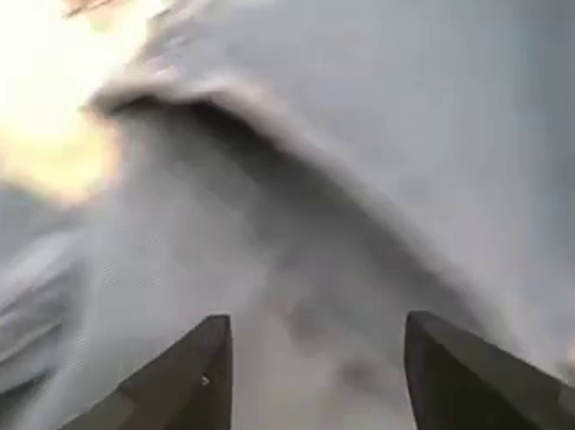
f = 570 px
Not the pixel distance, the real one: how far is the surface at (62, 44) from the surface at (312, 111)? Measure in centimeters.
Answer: ~11 cm
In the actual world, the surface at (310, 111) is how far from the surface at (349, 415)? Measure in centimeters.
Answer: ~11 cm
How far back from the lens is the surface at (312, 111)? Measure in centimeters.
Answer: ~18 cm
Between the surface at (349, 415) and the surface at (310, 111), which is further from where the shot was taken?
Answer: the surface at (349, 415)
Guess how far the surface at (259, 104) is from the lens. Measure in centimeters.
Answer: ~17 cm
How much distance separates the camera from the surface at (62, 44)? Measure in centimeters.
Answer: ~22 cm
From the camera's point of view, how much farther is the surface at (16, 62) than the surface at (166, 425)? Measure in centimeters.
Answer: ~15 cm
